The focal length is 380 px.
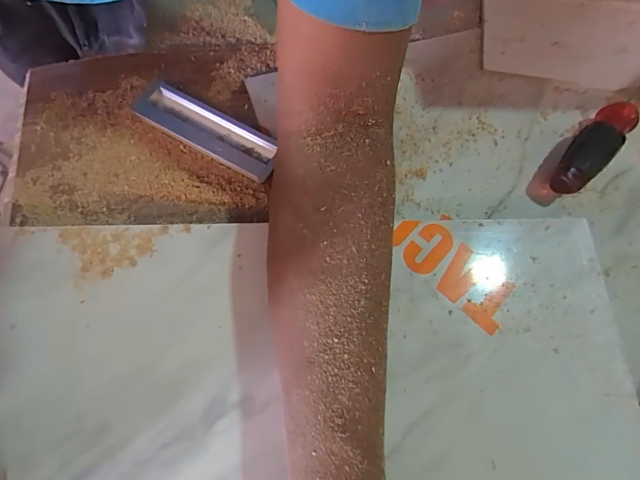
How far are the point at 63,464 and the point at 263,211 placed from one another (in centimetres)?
21.4

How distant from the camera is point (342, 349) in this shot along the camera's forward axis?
203mm

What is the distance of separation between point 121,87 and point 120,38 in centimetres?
30.4

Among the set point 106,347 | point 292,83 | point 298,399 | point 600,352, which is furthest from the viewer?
point 600,352

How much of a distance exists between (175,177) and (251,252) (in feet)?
0.32

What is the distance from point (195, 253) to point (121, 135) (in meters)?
0.13

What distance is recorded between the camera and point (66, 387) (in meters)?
0.23

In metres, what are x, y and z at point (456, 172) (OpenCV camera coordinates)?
(0.117, -0.059, 0.336)

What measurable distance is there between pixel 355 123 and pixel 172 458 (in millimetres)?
235

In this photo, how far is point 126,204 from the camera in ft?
0.96

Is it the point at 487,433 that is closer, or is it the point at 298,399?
the point at 298,399

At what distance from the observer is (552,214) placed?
33.5cm

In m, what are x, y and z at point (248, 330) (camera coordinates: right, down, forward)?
(-0.050, 0.062, 0.255)

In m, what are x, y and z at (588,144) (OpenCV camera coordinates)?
(0.227, -0.081, 0.337)

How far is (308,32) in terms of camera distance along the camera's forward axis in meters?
0.20

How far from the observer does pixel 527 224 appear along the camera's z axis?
305mm

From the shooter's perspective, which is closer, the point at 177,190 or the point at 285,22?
the point at 285,22

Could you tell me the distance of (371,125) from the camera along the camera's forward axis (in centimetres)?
22.7

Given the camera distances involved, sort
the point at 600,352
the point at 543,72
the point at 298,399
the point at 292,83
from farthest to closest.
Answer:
1. the point at 543,72
2. the point at 600,352
3. the point at 292,83
4. the point at 298,399

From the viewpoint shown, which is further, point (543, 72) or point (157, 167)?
point (543, 72)

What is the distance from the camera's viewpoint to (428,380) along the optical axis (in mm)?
259

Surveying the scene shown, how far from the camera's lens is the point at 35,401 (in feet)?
0.75

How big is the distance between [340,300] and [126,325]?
6.07 inches
